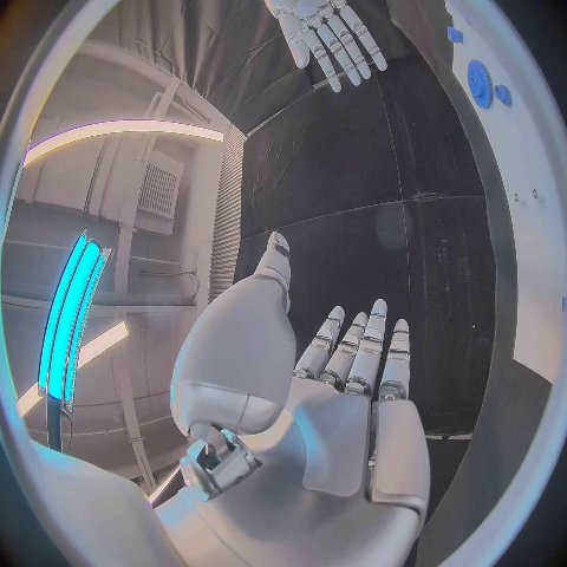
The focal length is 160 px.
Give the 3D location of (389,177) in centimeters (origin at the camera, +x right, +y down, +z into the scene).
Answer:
(43.7, -36.8, 53.5)

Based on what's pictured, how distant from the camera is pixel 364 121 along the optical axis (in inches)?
23.15

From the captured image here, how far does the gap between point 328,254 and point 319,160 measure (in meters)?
0.428

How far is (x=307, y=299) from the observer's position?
0.743m

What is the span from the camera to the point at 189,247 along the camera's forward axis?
5.144 ft

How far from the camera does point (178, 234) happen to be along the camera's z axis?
1613 millimetres

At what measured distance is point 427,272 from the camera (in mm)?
441

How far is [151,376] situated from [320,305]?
5.265 ft

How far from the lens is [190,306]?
5.127 feet

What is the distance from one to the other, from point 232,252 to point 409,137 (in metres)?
1.262

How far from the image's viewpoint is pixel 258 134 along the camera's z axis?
1073 mm

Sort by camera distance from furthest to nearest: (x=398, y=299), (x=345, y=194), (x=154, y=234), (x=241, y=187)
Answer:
(x=154, y=234), (x=241, y=187), (x=345, y=194), (x=398, y=299)

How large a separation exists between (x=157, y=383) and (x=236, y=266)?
122.3 centimetres

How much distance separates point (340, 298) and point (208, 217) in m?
1.509

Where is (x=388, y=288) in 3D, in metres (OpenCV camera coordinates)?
(0.386, 0.008, 0.533)

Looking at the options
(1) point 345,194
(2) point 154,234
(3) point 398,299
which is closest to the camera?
(3) point 398,299

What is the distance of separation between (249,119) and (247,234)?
83.4cm

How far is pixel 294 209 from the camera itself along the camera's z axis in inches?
32.44

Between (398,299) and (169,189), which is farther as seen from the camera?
(169,189)

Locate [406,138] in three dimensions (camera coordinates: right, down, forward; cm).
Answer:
(53.4, -52.2, 47.0)

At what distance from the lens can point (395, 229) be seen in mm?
525

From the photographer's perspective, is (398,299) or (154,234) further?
(154,234)

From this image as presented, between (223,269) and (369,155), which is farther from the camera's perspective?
(223,269)
